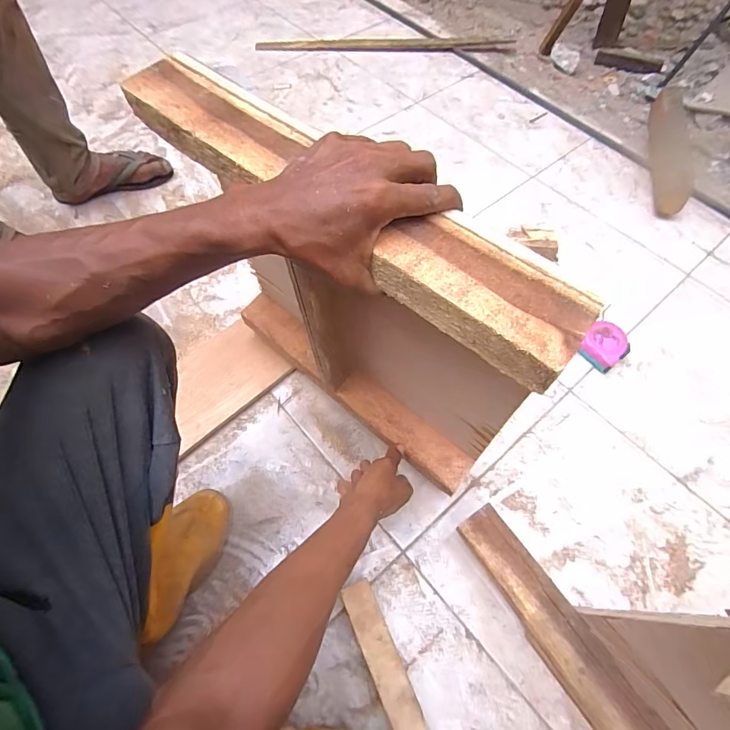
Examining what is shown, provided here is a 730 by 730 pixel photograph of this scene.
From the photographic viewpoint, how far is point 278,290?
27.21 inches

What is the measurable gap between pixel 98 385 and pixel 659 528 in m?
0.756

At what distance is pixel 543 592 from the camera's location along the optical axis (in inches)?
20.99

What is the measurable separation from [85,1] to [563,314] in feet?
7.145

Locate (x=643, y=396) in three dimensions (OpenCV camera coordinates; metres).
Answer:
(0.486, 0.055, 0.753)

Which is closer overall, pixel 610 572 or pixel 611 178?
pixel 610 572

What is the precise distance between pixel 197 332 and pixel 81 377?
0.470 meters

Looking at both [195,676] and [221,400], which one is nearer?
[195,676]

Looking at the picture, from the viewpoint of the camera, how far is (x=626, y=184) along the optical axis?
1.015 meters

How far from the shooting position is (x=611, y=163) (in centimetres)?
105.5

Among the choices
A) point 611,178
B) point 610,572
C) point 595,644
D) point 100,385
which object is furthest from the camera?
point 611,178

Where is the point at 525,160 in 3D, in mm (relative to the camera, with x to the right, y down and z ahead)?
(391, -500, 1052)

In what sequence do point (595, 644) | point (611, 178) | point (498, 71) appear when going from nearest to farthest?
point (595, 644), point (611, 178), point (498, 71)

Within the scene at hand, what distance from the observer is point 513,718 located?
535 mm

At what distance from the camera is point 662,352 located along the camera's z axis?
2.593 ft

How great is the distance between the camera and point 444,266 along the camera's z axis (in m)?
0.286

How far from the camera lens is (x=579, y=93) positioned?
48.34 inches

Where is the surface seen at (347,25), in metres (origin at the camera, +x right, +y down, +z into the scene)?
(-0.058, -1.119, 1.420)

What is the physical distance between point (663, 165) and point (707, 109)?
1.286 feet

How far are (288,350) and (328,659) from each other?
43.6cm

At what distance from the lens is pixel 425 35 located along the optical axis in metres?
1.382

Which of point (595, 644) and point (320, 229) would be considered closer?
point (320, 229)

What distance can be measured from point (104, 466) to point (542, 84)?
1443 mm
